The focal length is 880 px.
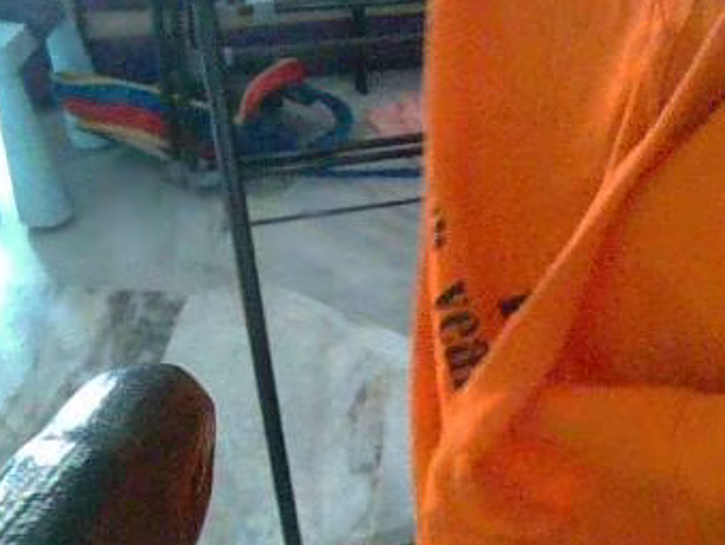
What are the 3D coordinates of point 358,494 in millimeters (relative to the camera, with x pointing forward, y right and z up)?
(958, -4, -250)

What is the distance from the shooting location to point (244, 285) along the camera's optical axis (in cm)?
75.8

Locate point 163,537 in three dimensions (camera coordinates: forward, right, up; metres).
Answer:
(0.085, -0.019, -0.026)

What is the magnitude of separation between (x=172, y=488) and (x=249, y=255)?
2.194ft

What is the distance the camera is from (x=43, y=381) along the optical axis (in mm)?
1096

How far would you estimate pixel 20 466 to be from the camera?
0.245 feet

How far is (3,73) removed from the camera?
4.000 ft

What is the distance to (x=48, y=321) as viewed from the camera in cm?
118.1

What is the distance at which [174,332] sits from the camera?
3.823ft

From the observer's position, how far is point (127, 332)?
3.823 ft

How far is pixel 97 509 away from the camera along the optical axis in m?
0.071
